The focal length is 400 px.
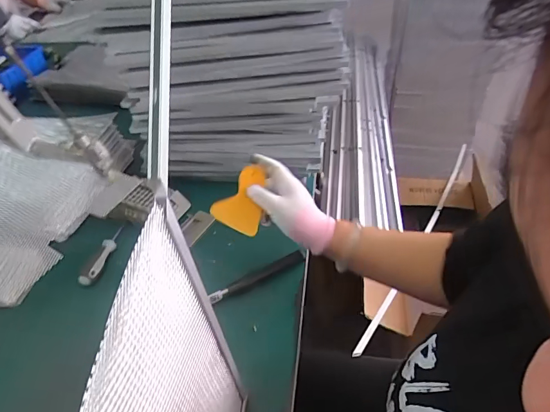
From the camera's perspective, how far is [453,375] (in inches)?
11.51

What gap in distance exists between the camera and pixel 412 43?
1.357m

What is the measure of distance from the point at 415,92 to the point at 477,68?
255 mm

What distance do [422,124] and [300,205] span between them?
1.311 metres

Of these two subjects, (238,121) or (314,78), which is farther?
(238,121)

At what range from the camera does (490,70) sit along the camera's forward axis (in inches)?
61.61

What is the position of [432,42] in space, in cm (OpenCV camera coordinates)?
(55.2, -57.5, 138.9)

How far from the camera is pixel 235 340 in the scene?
21.63 inches

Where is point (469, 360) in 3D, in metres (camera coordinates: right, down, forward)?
(0.139, 0.110, 0.284)

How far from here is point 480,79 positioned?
61.75 inches

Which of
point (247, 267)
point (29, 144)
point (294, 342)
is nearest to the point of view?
point (29, 144)

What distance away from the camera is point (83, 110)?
104.9cm

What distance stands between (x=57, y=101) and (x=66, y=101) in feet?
0.107

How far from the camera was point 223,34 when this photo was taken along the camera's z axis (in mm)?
558

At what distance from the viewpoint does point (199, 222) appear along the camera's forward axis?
0.719m

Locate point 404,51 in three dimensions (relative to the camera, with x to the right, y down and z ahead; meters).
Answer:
(0.448, -0.538, 1.375)

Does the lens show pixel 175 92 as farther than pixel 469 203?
No

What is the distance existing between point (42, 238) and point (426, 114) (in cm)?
146.2

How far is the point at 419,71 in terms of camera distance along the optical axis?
1472mm

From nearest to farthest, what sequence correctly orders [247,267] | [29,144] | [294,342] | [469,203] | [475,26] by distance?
[29,144]
[294,342]
[247,267]
[469,203]
[475,26]

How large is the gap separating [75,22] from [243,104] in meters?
1.138

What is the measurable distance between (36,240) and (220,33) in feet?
1.552

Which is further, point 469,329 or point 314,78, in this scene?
point 314,78
